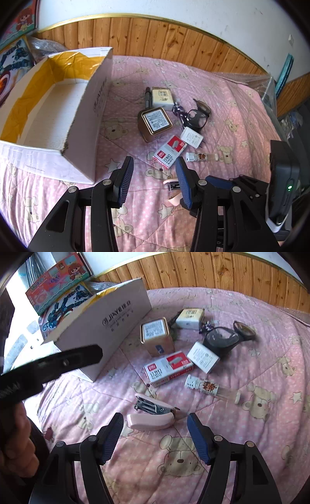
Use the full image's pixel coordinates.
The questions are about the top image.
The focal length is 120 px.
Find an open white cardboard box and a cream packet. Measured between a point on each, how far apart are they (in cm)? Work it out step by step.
Open white cardboard box: at (57, 124), depth ≈ 21.9 cm
Cream packet: at (162, 96), depth ≈ 30.6 cm
Gap across the image ≈ 26.2 cm
Depth gap = 30.6 − 21.9 = 8.7 cm
Total distance = √(gap across the image² + depth gap²) = √(26.2² + 8.7²) = 27.6 cm
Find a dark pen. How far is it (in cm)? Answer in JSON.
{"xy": [148, 98], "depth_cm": 30.0}
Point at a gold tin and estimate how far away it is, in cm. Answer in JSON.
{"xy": [155, 122], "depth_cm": 21.2}
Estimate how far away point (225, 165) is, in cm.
24.1
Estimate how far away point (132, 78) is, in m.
0.387
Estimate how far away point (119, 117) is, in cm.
26.9
